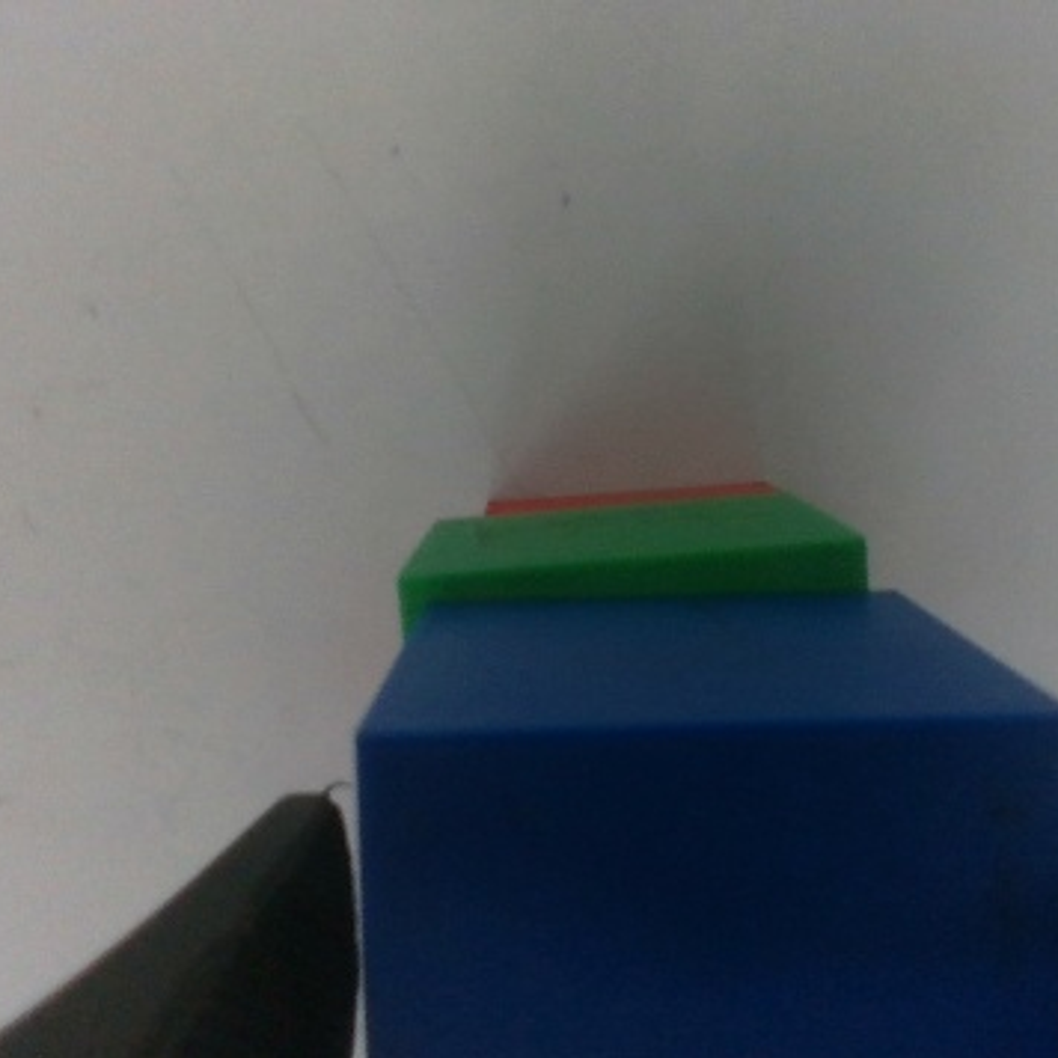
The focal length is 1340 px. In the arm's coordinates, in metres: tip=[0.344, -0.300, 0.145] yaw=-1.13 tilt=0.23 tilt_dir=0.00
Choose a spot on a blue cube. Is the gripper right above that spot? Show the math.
Blue cube: at (720, 797)
Going straight down, the gripper lands at: (673, 886)
Offset right in the picture ~ 0.001 m
Offset up in the picture ~ 0.015 m
Picture right, in the arm's axes = (cos(yaw), sin(yaw)) = (cos(-1.13), sin(-1.13)) = (0.427, -0.904)
Picture up, in the arm's axes = (-sin(yaw), cos(yaw)) = (0.904, 0.427)
Move = offset right * picture right + offset up * picture up = 0.001 * (0.427, -0.904) + 0.015 * (0.904, 0.427) = (0.014, 0.006) m
Target = tip + move = (0.344, -0.300) + (0.014, 0.006) = (0.358, -0.294) m
Distance to move = sqrt(0.014**2 + 0.006**2) = 0.015 m
Lined up (within 0.02 m)? 0.015 < 0.02, so yes
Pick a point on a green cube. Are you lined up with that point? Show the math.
Green cube: at (759, 545)
Going straight down, the gripper lands at: (673, 886)
Offset right in the picture ~ 0.019 m
Offset up in the picture ~ 0.021 m
Picture right, in the arm's axes = (cos(yaw), sin(yaw)) = (cos(-1.13), sin(-1.13)) = (0.427, -0.904)
Picture up, in the arm's axes = (-sin(yaw), cos(yaw)) = (0.904, 0.427)
Move = offset right * picture right + offset up * picture up = 0.019 * (0.427, -0.904) + 0.021 * (0.904, 0.427) = (0.027, -0.008) m
Target = tip + move = (0.344, -0.300) + (0.027, -0.008) = (0.371, -0.308) m
Distance to move = sqrt(0.027**2 + (-0.008)**2) = 0.028 m
Lined up (within 0.02 m)? 0.028 >= 0.02, so no
